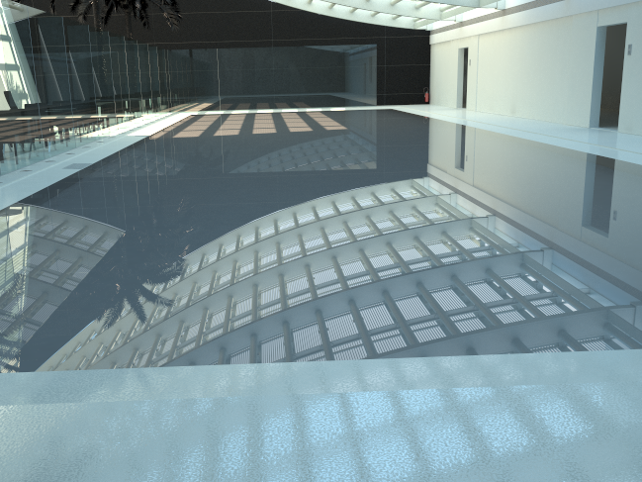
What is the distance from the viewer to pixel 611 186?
1084 cm

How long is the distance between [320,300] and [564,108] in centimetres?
1920

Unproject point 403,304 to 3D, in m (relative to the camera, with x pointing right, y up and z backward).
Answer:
(0.51, -0.40, -5.40)

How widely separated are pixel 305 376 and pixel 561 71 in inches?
831

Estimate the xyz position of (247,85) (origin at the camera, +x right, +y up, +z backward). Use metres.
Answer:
(-3.28, 6.82, -39.79)

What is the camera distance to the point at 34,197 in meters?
11.1

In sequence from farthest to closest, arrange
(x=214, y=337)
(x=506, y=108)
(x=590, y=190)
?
(x=506, y=108)
(x=590, y=190)
(x=214, y=337)

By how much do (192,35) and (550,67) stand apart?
67.5ft

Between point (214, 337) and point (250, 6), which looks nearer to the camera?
point (214, 337)

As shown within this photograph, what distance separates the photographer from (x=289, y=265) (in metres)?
6.62

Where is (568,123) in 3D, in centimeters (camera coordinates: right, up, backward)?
(630, 294, -2287)

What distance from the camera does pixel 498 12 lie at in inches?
1166

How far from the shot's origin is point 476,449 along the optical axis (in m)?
3.11

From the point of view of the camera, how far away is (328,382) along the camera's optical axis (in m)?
3.93

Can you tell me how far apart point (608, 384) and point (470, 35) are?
102 feet

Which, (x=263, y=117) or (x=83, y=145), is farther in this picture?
(x=263, y=117)

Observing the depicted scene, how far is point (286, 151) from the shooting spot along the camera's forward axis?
1725cm

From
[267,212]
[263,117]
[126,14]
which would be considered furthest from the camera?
[126,14]

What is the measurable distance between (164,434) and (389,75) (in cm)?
3920

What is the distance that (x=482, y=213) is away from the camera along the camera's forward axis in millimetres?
8980

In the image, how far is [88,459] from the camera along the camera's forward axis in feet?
10.1

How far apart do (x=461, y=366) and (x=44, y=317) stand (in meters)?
2.64

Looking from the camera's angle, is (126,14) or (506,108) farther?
(126,14)
